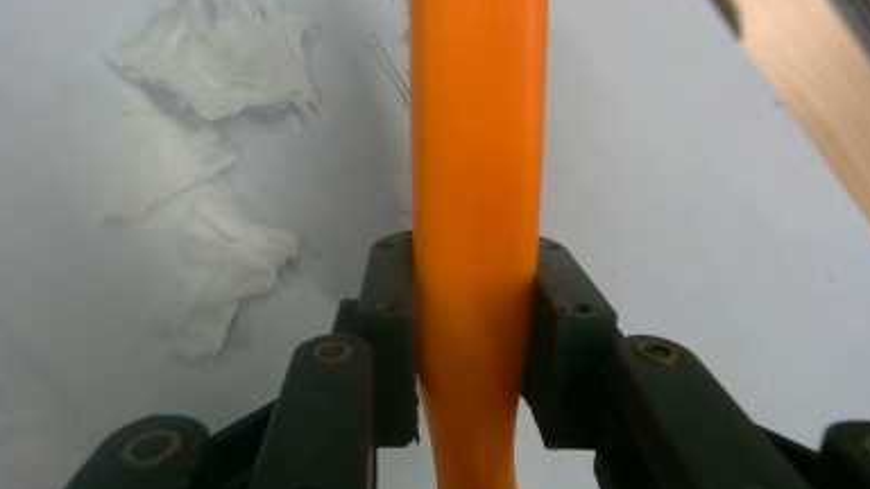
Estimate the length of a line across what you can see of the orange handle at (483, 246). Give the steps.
Physical size ≈ 2.1 cm
Opposite edges: (415, 246), (535, 246)
Size in pixels = 535 - 415 = 120 px
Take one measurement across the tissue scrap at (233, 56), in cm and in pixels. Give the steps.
Physical size ≈ 5.5 cm
Opposite edges: (163, 15), (311, 103)
Size in pixels = √((311 - 163)² + (103 - 15)²) = 172 px
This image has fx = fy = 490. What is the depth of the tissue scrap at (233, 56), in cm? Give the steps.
Depth = focal length · physical size / size in pixels = 490 · 5.5 / 172 = 15.7 cm
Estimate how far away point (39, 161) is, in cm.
14.7
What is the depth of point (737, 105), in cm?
22.0
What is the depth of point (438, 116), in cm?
7.9
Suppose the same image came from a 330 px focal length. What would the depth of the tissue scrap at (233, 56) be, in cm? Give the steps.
Depth = focal length · physical size / size in pixels = 330 · 5.5 / 172 = 10.6 cm
